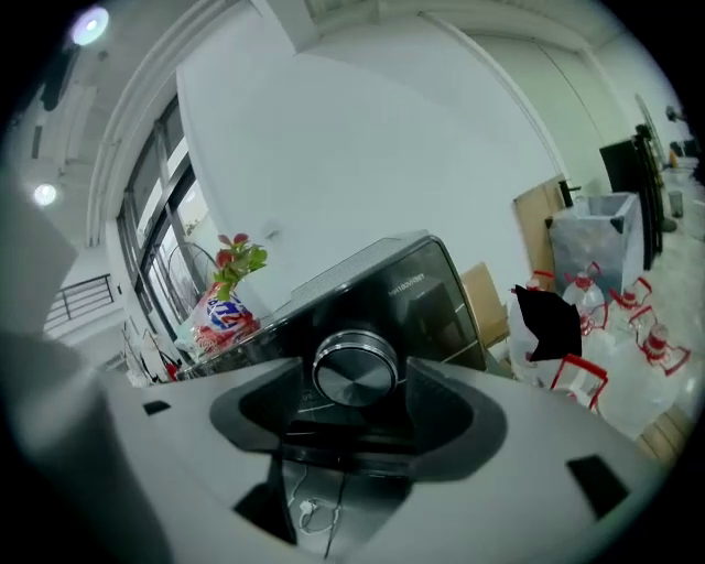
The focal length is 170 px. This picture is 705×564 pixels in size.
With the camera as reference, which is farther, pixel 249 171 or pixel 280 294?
pixel 249 171

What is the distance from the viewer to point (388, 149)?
2.429 feet

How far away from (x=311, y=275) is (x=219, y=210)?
2.687ft

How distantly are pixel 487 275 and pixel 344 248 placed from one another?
826 mm

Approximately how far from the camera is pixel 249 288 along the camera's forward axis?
0.721 ft

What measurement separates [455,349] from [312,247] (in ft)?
2.950

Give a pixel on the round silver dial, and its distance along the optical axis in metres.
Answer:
(356,372), 0.111 metres

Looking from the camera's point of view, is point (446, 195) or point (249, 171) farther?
point (249, 171)

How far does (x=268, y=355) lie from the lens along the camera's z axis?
0.138 m

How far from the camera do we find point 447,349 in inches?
4.77

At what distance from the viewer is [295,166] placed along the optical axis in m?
0.821

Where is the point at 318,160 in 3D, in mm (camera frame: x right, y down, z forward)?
(-184, -657, 799)

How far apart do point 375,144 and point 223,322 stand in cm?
100.5

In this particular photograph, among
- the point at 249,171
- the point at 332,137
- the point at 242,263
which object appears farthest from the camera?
the point at 249,171

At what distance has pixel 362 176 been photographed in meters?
0.796

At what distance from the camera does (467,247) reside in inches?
31.51

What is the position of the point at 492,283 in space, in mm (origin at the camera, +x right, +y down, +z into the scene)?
(803, 27, 784)

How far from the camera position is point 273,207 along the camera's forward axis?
89.4 cm
